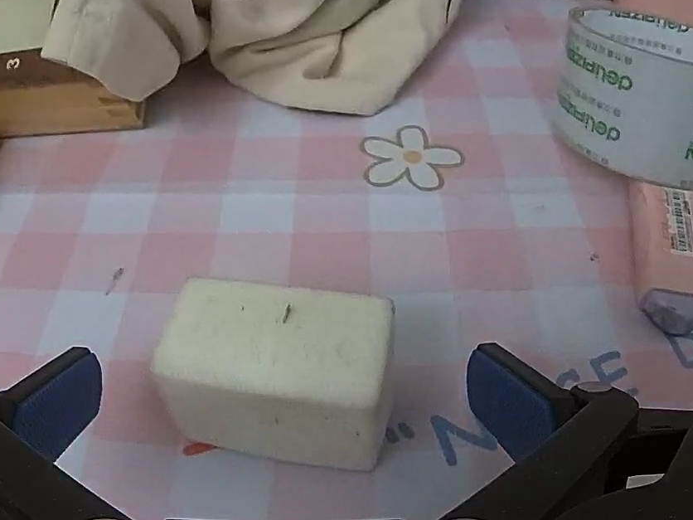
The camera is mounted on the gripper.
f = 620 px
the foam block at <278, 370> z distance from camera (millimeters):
130
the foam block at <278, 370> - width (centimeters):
5.4
